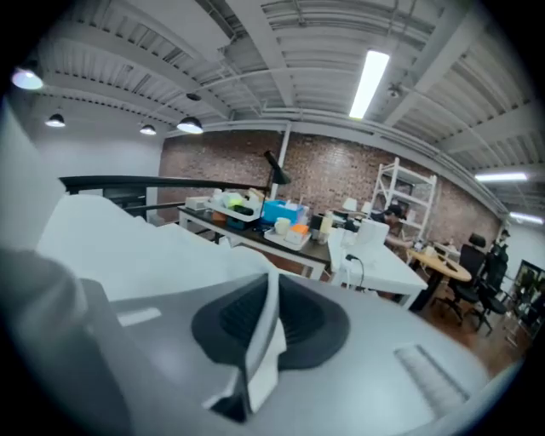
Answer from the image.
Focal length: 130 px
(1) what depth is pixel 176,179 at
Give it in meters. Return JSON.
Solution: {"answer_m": 0.918}
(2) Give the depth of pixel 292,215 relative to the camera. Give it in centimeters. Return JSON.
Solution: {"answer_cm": 100.6}
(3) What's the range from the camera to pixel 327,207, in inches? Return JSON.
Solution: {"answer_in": 104.2}
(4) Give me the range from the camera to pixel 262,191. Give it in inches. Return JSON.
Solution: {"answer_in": 117.0}
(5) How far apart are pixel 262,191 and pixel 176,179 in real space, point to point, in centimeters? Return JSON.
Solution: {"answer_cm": 213.9}
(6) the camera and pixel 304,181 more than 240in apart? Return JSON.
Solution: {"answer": false}
